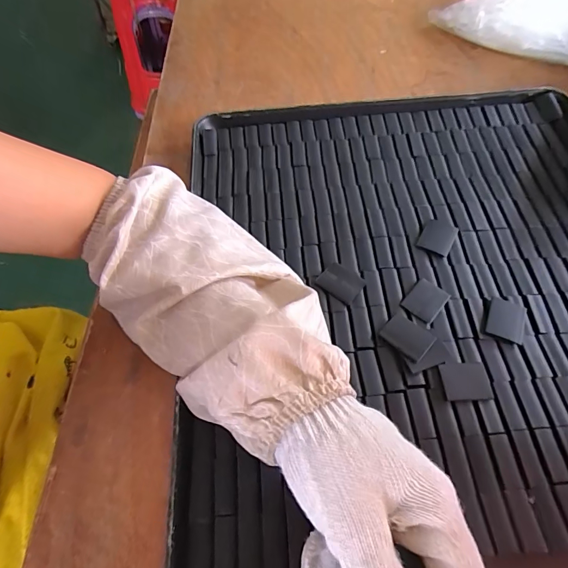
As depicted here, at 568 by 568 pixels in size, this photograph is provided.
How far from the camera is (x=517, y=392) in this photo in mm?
280

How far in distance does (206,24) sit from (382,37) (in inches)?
9.66

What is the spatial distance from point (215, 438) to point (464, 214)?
278 mm

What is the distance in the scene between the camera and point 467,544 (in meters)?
0.175

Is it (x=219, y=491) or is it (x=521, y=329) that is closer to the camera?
(x=219, y=491)

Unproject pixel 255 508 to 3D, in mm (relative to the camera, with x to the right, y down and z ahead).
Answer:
(-18, 141, 251)

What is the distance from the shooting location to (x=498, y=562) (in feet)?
0.780

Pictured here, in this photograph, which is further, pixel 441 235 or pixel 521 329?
pixel 441 235

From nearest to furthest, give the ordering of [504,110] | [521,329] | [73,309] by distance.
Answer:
[521,329] → [504,110] → [73,309]

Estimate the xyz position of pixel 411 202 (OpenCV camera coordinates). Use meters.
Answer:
(0.117, -0.075, 0.368)

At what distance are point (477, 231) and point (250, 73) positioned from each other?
1.132 ft

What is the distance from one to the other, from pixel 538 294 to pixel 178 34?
1.799 ft

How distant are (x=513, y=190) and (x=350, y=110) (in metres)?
0.181

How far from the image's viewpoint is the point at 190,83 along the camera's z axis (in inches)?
19.78

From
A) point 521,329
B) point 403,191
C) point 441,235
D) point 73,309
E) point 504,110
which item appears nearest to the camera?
point 521,329

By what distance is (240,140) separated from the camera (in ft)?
1.371

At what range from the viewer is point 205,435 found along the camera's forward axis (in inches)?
10.65

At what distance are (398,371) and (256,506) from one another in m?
0.131

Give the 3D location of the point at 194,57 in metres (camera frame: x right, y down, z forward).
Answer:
(-0.120, -0.303, 0.526)

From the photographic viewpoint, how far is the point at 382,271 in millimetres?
330

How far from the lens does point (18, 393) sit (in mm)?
392

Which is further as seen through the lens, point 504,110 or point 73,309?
point 73,309

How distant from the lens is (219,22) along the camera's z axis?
0.553 metres
